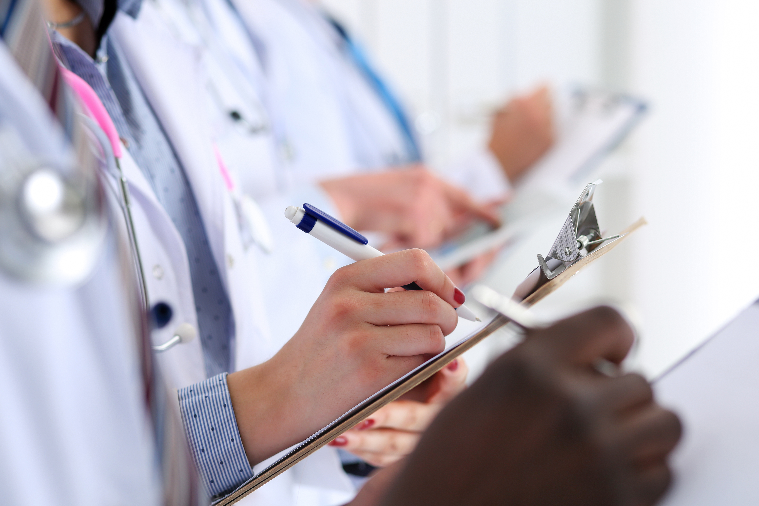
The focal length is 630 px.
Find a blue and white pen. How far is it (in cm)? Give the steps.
Position in the image: (345, 240)
Edges: (287, 207), (479, 319)
Span in the image = √((479 - 287)² + (319 - 207)²) = 222 px
Actual span ≈ 13.3 cm
Depth = focal length × actual span / span in the image = 630 × 13.3 / 222 = 37.7 cm
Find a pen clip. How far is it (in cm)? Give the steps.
Position in the image: (330, 222)
Edges: (303, 208), (368, 240)
Span in the image = √((368 - 303)² + (240 - 208)²) = 72 px
Actual span ≈ 4.3 cm
Depth = focal length × actual span / span in the image = 630 × 4.3 / 72 = 37.6 cm
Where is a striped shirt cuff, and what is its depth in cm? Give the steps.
Position in the image: (214, 435)
Edges: (202, 381), (229, 491)
Span in the image = √((229 - 202)² + (491 - 381)²) = 113 px
Actual span ≈ 7.5 cm
Depth = focal length × actual span / span in the image = 630 × 7.5 / 113 = 41.8 cm
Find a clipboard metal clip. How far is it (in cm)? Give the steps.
Position in the image: (568, 244)
Edges: (523, 299), (600, 180)
Span in the image = √((600 - 523)² + (299 - 180)²) = 142 px
Actual span ≈ 8.2 cm
Depth = focal length × actual span / span in the image = 630 × 8.2 / 142 = 36.4 cm
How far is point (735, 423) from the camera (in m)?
0.355
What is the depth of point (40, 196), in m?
0.264
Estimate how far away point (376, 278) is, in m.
0.376
